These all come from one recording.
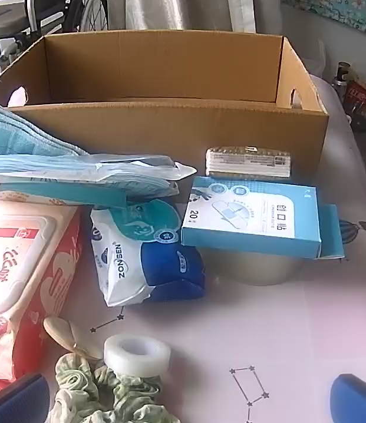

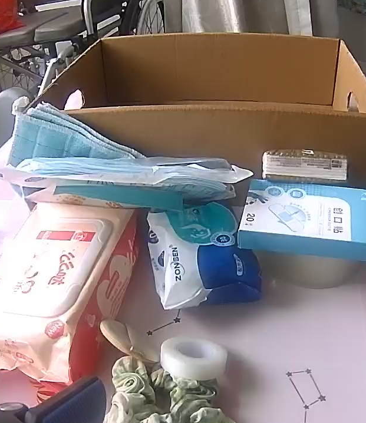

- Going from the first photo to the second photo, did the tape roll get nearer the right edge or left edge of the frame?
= right edge
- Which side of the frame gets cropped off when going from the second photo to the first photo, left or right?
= left
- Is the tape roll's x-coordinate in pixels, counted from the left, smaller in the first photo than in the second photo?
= yes
